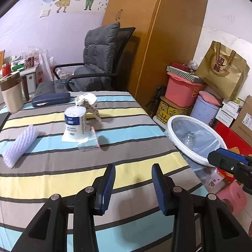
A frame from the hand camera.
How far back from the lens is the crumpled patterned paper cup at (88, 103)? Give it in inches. The crumpled patterned paper cup at (88, 103) sits about 9.7 in away.
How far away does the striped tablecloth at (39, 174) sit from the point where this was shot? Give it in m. The camera is 0.157 m from the striped tablecloth at (39, 174).
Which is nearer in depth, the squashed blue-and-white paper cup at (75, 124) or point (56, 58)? The squashed blue-and-white paper cup at (75, 124), I think.
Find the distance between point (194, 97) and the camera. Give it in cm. It's 75.9 cm away.
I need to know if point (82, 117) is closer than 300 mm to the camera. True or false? true
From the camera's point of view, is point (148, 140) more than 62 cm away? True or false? false
